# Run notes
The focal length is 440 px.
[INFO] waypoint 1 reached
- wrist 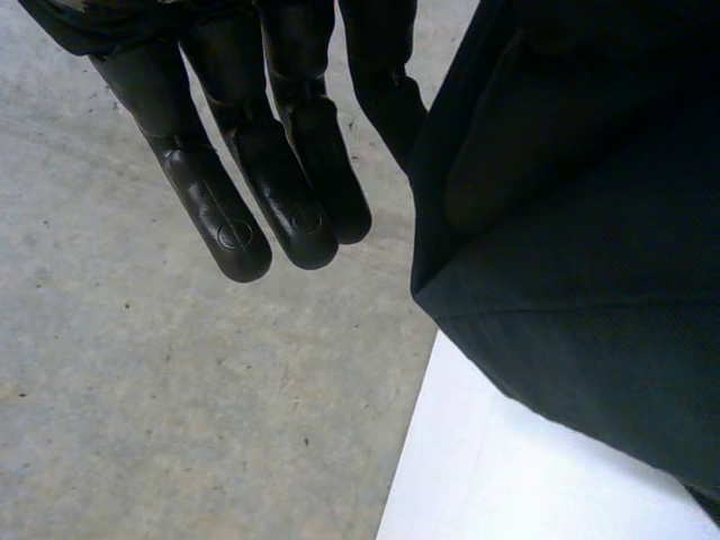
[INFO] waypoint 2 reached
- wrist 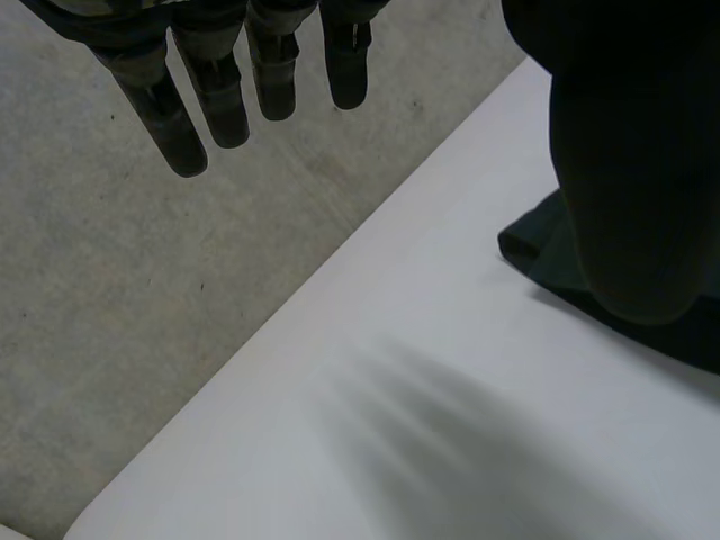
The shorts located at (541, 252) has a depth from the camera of 34.3 cm.
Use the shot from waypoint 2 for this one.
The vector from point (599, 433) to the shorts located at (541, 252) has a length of 15.2 cm.
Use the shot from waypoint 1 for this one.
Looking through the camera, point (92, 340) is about 43.5 cm away.
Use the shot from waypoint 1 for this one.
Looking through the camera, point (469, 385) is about 36.1 cm away.
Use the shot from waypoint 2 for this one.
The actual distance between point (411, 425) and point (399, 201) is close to 38.8 cm.
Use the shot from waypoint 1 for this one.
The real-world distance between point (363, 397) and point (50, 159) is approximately 40.9 cm.
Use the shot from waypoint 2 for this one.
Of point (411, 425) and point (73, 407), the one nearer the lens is point (411, 425).
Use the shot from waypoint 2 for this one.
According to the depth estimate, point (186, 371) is 59.4 cm from the camera.
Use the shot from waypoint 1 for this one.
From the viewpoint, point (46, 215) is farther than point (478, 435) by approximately 12.3 cm.
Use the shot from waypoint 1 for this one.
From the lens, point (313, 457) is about 45.3 cm away.
